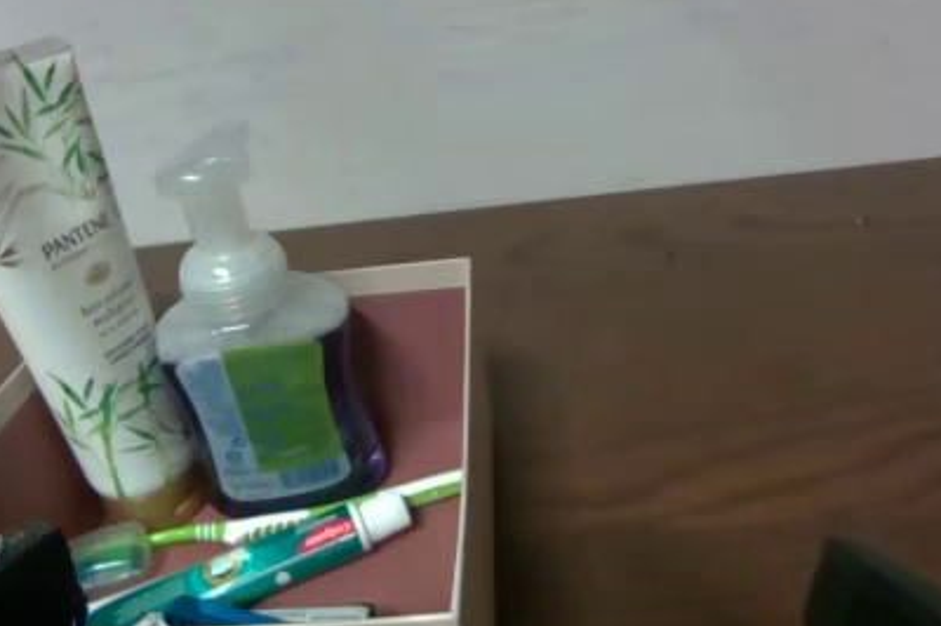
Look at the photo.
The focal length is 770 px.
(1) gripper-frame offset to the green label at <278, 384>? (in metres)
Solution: Move 0.061 metres to the left, 0.079 metres down and 0.190 metres forward.
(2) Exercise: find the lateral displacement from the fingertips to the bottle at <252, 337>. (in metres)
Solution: Around 0.069 metres to the left.
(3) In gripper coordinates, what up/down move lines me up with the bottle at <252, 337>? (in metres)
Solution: In the tool frame, the vertical correction needed to align with the bottle at <252, 337> is 0.058 metres down.
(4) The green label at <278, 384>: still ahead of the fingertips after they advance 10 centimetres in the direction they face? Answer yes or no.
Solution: Yes.
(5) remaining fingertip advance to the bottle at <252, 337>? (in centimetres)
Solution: Estimated 18.9 centimetres.
